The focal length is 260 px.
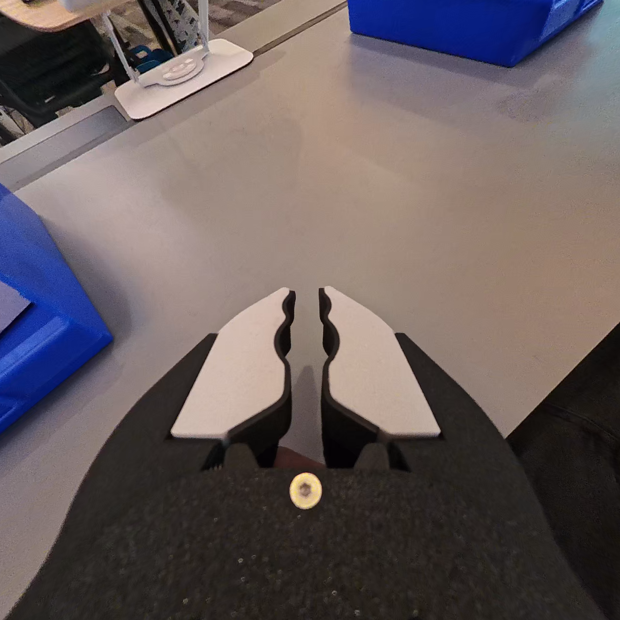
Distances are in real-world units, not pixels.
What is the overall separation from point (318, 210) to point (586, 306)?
0.21 m

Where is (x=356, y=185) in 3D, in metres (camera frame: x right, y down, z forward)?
(0.046, -0.121, 0.254)

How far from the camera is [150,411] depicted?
2.65 inches

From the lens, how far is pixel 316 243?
230 millimetres

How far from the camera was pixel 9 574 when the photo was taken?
0.15 meters

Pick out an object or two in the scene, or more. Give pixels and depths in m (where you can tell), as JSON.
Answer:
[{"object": "blue bin", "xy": [50, 318]}, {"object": "bare grey table", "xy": [369, 184], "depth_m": 0.252}]

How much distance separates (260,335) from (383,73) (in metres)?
0.42

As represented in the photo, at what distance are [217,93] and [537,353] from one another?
1.689 ft

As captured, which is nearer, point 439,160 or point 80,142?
point 439,160

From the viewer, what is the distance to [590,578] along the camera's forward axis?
162mm

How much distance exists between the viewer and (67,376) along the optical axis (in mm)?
206

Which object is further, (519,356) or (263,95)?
(263,95)

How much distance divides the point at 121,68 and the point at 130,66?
0.198 feet

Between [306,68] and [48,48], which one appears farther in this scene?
[48,48]

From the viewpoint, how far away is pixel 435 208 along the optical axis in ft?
0.74

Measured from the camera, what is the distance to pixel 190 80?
431 millimetres

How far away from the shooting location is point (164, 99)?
415 mm

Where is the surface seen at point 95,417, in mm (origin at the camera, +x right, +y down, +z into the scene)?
(-157, 79, 191)
